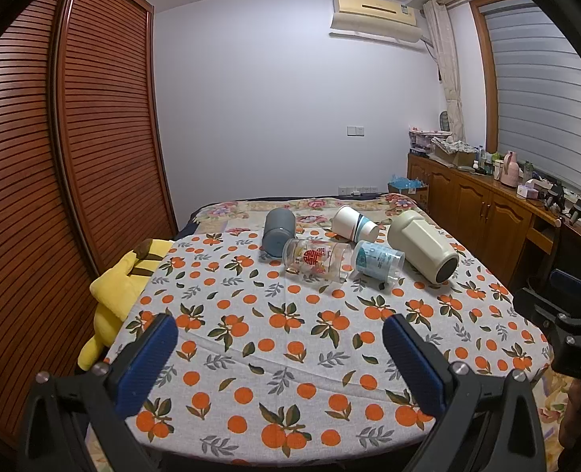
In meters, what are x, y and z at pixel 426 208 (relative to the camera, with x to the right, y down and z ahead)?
(1.298, -0.273, 2.066)

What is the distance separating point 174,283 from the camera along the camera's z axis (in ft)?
1.313

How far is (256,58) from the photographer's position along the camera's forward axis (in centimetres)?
175.7

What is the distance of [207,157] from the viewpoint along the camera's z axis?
2.140 meters

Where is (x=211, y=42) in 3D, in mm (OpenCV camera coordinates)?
(-699, -1789, 1632)

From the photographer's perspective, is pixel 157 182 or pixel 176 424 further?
pixel 157 182

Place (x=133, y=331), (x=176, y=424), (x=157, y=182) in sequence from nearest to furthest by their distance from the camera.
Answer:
(x=176, y=424)
(x=133, y=331)
(x=157, y=182)

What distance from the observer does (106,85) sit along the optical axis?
0.740m

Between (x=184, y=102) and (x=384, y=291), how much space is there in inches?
90.89

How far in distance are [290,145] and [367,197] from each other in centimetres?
92.6

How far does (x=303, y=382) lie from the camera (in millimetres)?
237

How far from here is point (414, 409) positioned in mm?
188

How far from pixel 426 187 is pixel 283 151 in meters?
1.374

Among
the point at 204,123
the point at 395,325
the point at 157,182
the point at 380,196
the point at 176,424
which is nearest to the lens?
the point at 395,325

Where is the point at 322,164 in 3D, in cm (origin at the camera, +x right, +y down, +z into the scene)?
(30.2, -67.5, 224.2)

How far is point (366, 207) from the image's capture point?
146.6 centimetres

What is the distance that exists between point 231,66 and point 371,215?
177.3 centimetres

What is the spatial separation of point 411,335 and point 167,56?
2.622 metres

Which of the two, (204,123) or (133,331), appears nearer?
(133,331)

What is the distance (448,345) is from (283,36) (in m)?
2.443

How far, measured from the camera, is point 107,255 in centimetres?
74.6

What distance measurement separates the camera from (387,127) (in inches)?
82.53

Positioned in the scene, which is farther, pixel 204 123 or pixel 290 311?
pixel 204 123
